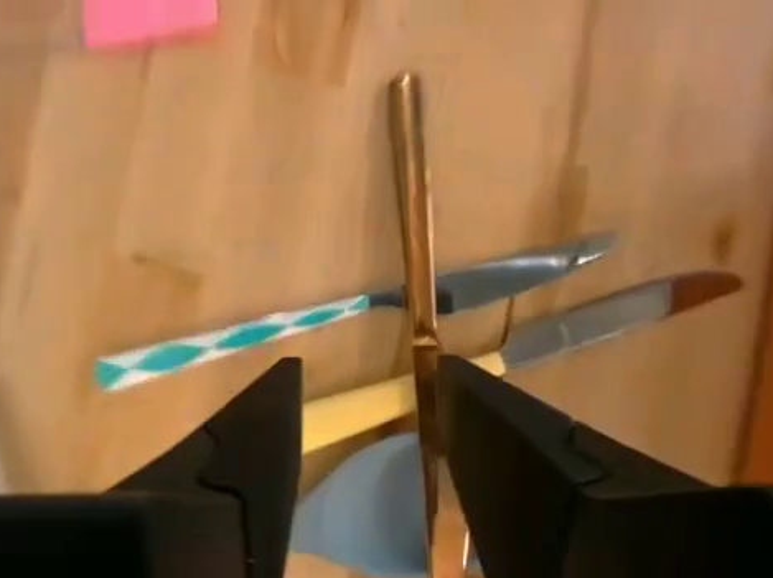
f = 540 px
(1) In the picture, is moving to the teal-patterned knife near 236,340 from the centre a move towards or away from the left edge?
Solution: Towards
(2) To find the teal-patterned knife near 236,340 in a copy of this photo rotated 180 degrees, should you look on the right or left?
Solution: Right
